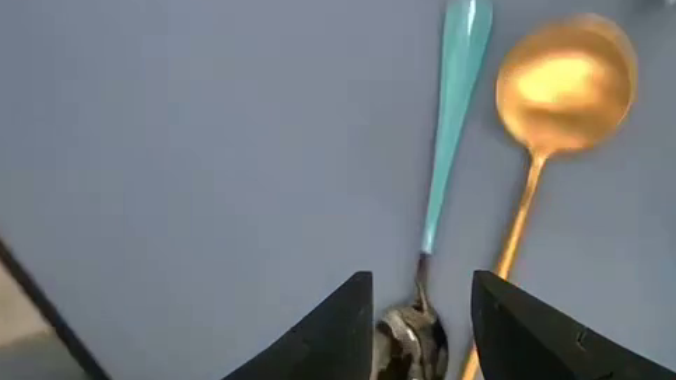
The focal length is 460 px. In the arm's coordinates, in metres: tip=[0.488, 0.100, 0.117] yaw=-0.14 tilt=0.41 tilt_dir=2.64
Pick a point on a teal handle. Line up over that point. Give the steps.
Teal handle: at (440, 181)
Going straight down, the gripper lands at: (501, 211)
Error right in the picture ≈ -0.028 m
Error up in the picture ≈ 0.012 m
Picture right, in the arm's axes = (cos(yaw), sin(yaw)) = (cos(-0.14), sin(-0.14)) = (0.990, -0.140)
Picture up, in the arm's axes = (-sin(yaw), cos(yaw)) = (0.140, 0.990)
Move = error right · picture right + error up · picture up = -0.028 · (0.990, -0.140) + 0.012 · (0.140, 0.990) = (-0.026, 0.016) m
Goal = tip + move = (0.488, 0.100) + (-0.026, 0.016) = (0.462, 0.116) m
Length of the move = √((-0.026)² + 0.016²) = 0.031 m
Lined up to begin with (within 0.02 m)? 0.031 ≥ 0.02, so no
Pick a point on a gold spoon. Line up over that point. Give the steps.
Gold spoon: at (556, 123)
Going straight down, the gripper lands at: (501, 211)
Error right in the picture ≈ 0.021 m
Error up in the picture ≈ 0.039 m
Picture right, in the arm's axes = (cos(yaw), sin(yaw)) = (cos(-0.14), sin(-0.14)) = (0.990, -0.140)
Picture up, in the arm's axes = (-sin(yaw), cos(yaw)) = (0.140, 0.990)
Move = error right · picture right + error up · picture up = 0.021 · (0.990, -0.140) + 0.039 · (0.140, 0.990) = (0.026, 0.036) m
Goal = tip + move = (0.488, 0.100) + (0.026, 0.036) = (0.514, 0.136) m
Length of the move = √(0.026² + 0.036²) = 0.044 m
Lined up to begin with (within 0.02 m)? 0.044 ≥ 0.02, so no
